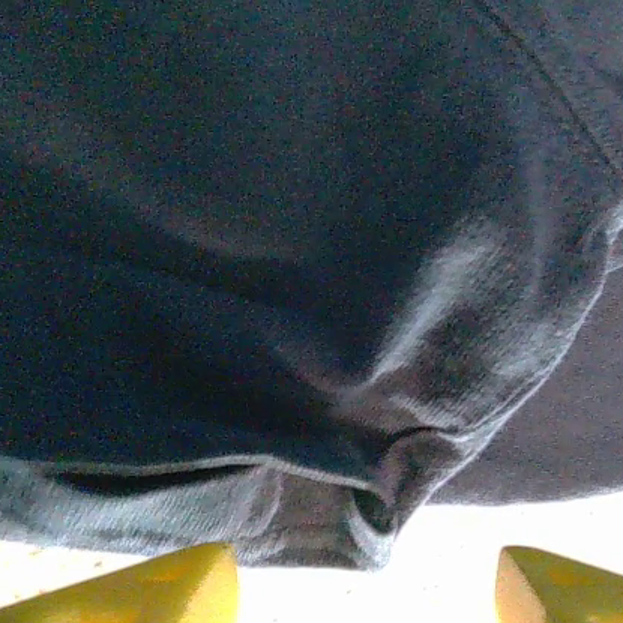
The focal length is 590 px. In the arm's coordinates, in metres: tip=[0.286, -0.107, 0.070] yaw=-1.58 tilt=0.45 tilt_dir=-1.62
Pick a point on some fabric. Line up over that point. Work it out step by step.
Fabric: pixel (261, 276)
Going straight down, the gripper lands at: (282, 434)
Gap right in the picture ≈ 0.002 m
Gap up in the picture ≈ 0.031 m
Picture right, in the arm's axes = (cos(yaw), sin(yaw)) = (cos(-1.58), sin(-1.58)) = (-0.009, -1.000)
Picture up, in the arm's axes = (-sin(yaw), cos(yaw)) = (1.000, -0.009)
Move = gap right * picture right + gap up * picture up = 0.002 * (-0.009, -1.000) + 0.031 * (1.000, -0.009) = (0.031, -0.002) m
Goal = tip + move = (0.286, -0.107) + (0.031, -0.002) = (0.317, -0.109) m
Length of the move = sqrt(0.031^2 + (-0.002)^2) = 0.031 m
Already lined up (within 0.02 m)? 0.031 >= 0.02, so no
